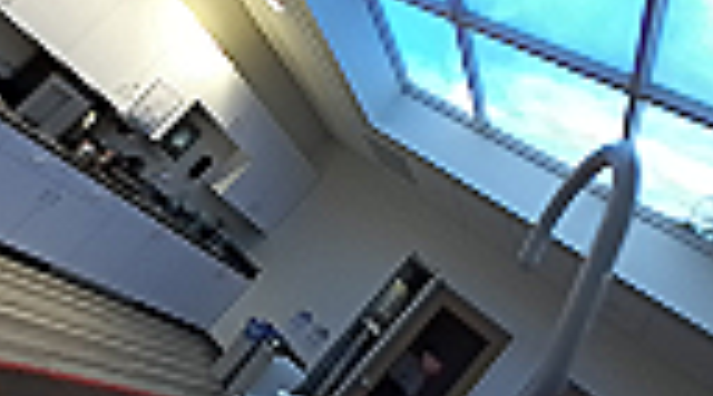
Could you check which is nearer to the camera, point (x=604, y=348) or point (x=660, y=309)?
Closer: point (x=660, y=309)
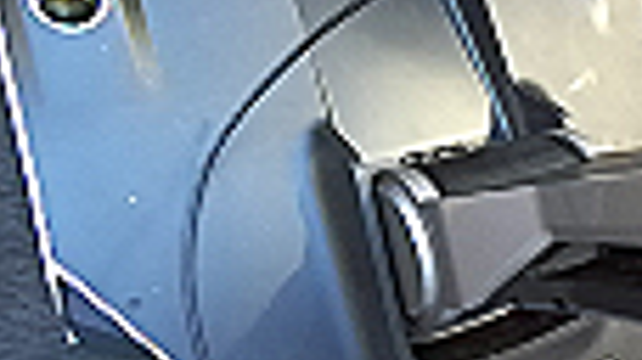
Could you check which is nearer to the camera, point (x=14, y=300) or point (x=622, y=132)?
Closer: point (x=622, y=132)
